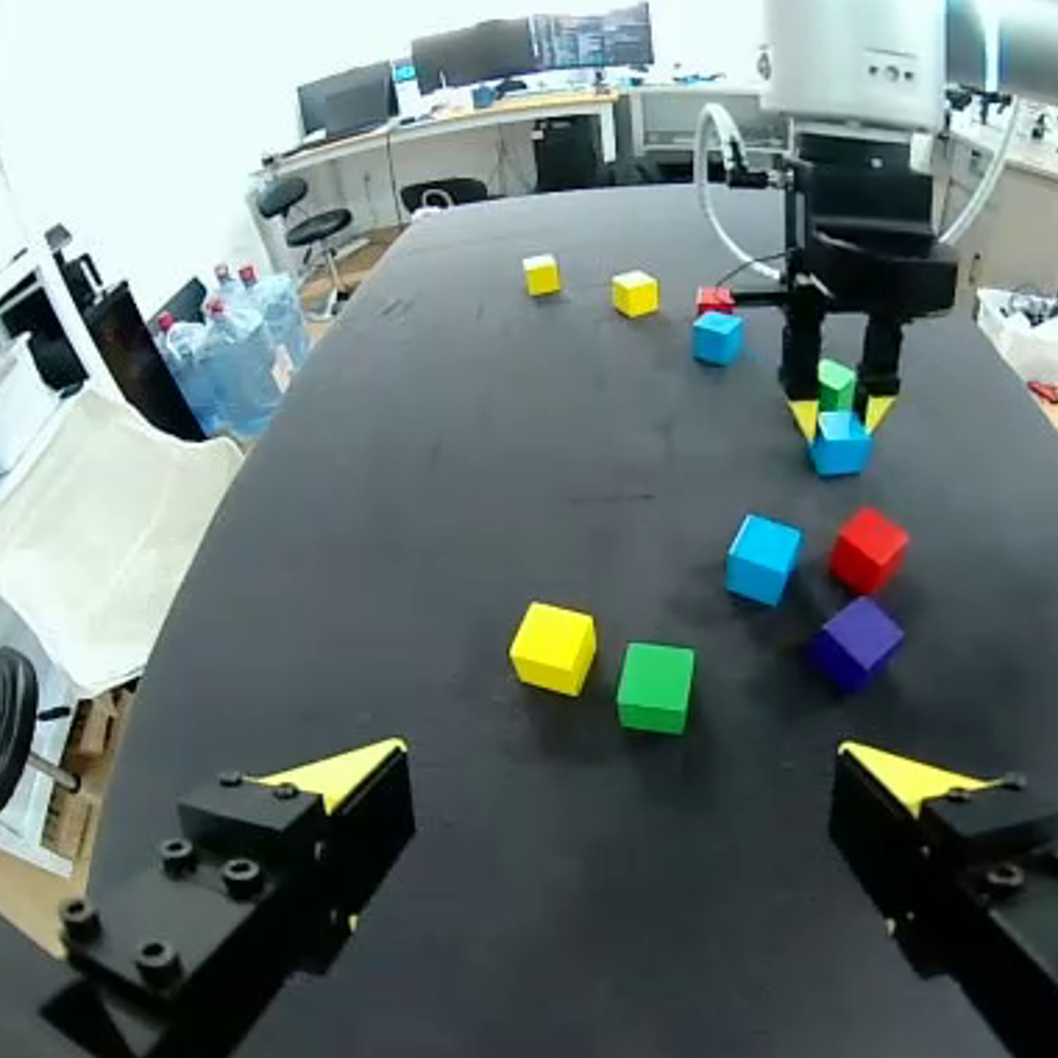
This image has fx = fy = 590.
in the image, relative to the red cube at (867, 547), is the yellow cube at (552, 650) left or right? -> left
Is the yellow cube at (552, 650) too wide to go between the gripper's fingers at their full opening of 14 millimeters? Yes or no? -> yes
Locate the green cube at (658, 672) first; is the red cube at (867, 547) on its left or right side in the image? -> right
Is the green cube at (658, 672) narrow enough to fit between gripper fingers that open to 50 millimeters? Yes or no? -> yes
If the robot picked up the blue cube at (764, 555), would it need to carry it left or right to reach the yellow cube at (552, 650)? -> left
